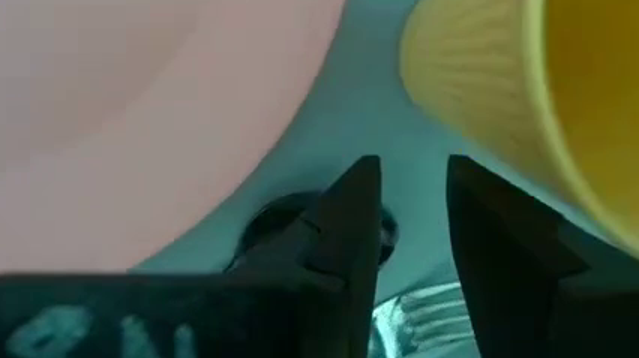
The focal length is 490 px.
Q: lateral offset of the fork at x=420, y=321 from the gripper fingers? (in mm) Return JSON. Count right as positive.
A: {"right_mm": 10}
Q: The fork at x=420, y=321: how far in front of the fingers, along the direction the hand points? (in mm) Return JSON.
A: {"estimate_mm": 42}
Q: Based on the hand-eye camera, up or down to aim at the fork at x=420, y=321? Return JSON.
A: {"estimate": "down"}
